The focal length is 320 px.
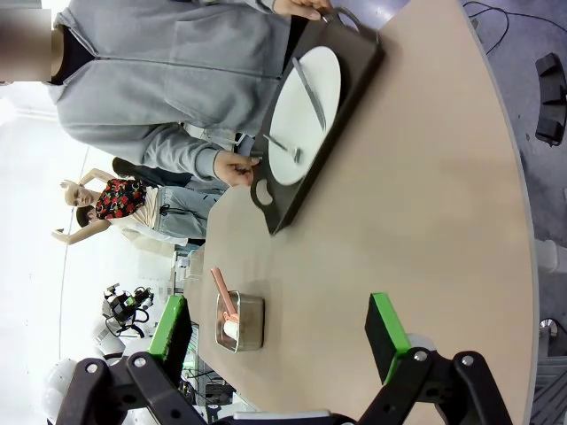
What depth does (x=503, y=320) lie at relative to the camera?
0.200 metres

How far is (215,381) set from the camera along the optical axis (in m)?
2.003

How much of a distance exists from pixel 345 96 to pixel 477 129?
0.232 metres

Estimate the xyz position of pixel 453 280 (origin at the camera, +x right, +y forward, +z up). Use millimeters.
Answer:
(150, 256, -56)

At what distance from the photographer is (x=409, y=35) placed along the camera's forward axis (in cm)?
34.3

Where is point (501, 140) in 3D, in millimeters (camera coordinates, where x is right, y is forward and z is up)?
(185, 224, 66)

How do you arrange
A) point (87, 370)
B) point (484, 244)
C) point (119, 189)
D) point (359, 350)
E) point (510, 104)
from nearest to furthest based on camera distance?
point (87, 370)
point (484, 244)
point (359, 350)
point (510, 104)
point (119, 189)

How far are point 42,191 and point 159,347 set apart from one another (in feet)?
18.577

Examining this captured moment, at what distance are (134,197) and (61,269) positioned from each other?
12.499 feet

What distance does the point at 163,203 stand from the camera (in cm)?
187.0

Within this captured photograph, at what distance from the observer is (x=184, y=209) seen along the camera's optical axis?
192.9 cm

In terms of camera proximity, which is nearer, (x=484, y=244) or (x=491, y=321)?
(x=491, y=321)

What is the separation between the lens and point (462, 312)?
0.787ft

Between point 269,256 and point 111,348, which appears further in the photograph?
point 111,348

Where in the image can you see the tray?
(354, 70)

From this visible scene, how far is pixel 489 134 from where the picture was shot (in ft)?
0.777

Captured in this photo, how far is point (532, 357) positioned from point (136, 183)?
2035 mm

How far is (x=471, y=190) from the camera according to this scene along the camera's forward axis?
0.251 meters
